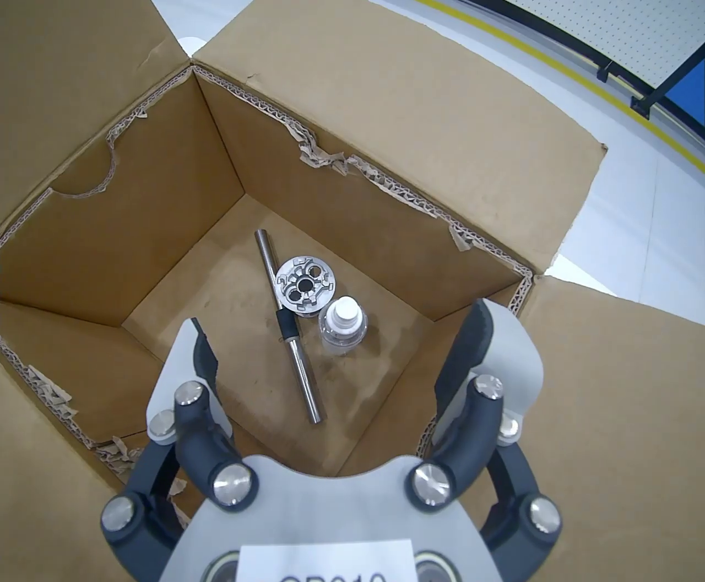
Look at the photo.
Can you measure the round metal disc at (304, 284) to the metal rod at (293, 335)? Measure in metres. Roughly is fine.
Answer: 0.06 m.
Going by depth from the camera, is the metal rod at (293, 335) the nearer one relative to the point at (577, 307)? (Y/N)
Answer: N.
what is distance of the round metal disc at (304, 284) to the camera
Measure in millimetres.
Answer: 254 mm.
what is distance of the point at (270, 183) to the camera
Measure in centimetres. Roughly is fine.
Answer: 28 cm.
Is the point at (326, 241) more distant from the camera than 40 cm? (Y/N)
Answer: N.
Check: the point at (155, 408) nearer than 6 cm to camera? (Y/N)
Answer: N.
